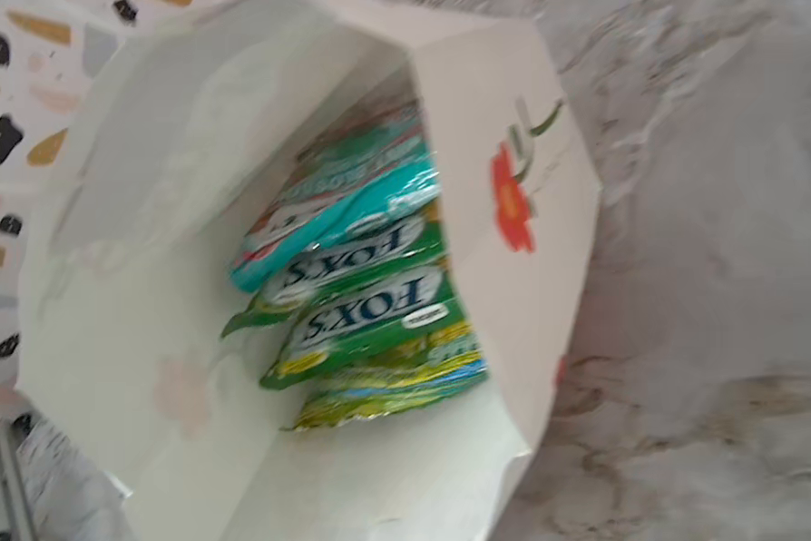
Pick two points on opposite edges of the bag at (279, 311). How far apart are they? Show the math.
Real size ≈ 19.5 cm
Edges: (24, 255), (557, 372)
Size in the image = √((557 − 24)² + (372 − 255)²) = 546 px
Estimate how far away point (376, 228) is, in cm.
31.1
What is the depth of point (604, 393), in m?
0.330
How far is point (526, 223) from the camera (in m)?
0.229
